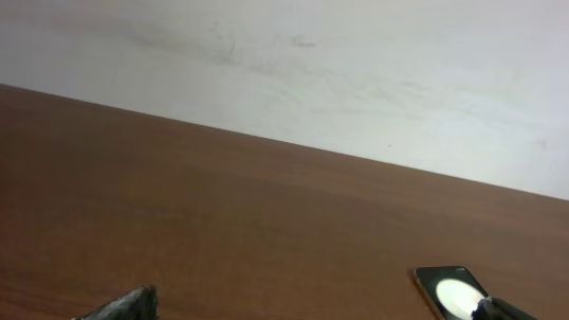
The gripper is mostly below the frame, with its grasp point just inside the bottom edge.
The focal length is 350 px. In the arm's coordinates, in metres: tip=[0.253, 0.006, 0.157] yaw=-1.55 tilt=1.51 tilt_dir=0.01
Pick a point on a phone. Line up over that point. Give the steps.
Phone: pixel (452, 303)
Where the gripper would land: below the image
Error right in the image ≈ 0.166 m
Error up in the image ≈ 0.178 m
Image right, in the arm's axes = (cos(yaw), sin(yaw)) = (cos(-1.55), sin(-1.55)) = (0.021, -1.000)
Image up, in the arm's axes = (-sin(yaw), cos(yaw)) = (1.000, 0.021)
Move = error right × image right + error up × image up = 0.166 × (0.021, -1.000) + 0.178 × (1.000, 0.021) = (0.181, -0.162) m
Target = tip + move = (0.253, 0.006) + (0.181, -0.162) = (0.434, -0.156) m
Distance to move = √(0.181² + (-0.162)²) = 0.243 m
Lined up before moving (within 0.02 m)? 0.243 ≥ 0.02, so no
